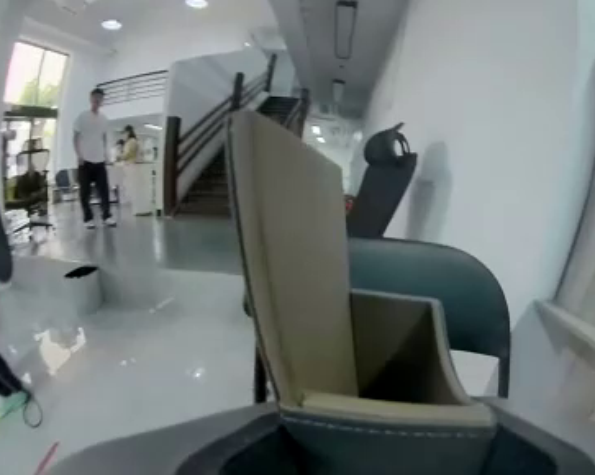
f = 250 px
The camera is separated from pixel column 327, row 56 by 3.35 m.
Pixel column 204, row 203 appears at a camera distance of 3.67 m.
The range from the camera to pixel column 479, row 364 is 0.43 m.
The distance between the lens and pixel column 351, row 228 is 1.13 m.
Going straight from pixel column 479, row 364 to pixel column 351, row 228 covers 0.81 m.
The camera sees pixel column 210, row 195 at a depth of 3.75 m.
